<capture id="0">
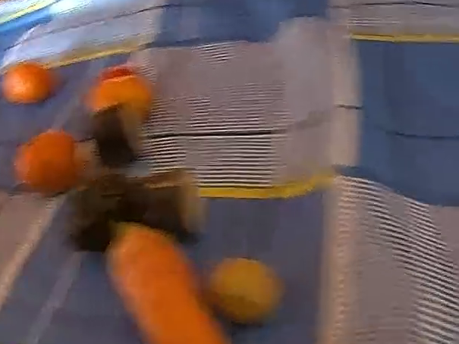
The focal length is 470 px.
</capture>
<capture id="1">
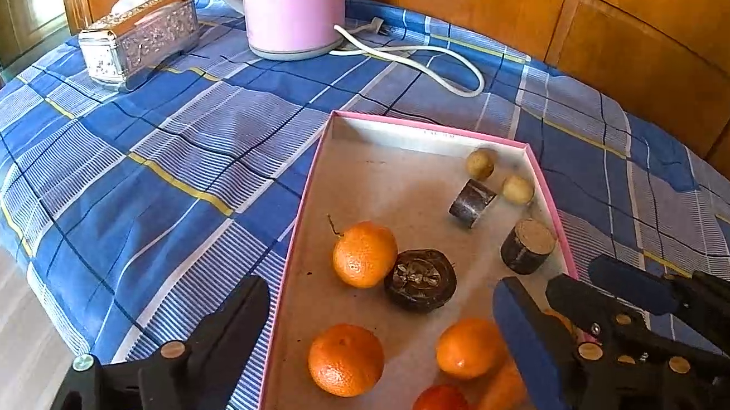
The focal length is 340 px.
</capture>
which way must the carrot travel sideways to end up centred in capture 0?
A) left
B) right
B
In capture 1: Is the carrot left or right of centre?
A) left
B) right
B
